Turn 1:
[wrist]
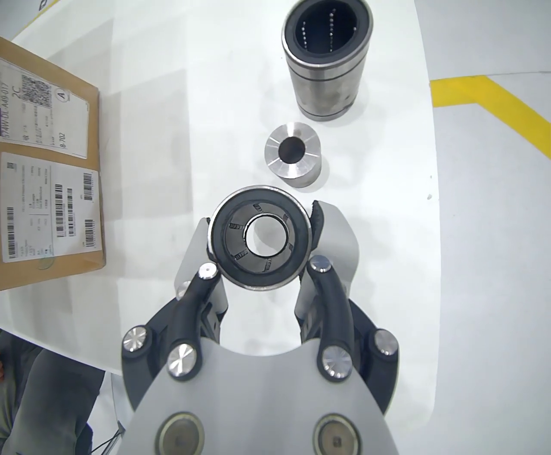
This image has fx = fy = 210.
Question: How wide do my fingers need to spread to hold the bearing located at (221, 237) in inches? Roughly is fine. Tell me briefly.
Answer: The bearing located at (221, 237) has a width of 2 inches.

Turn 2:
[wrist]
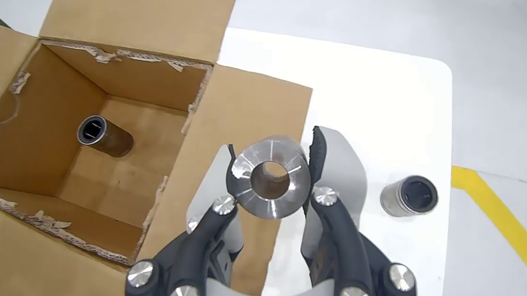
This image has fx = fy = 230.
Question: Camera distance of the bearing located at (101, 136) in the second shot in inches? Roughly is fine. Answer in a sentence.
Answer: From the lens, the bearing located at (101, 136) in the second shot is about 14 inches away.

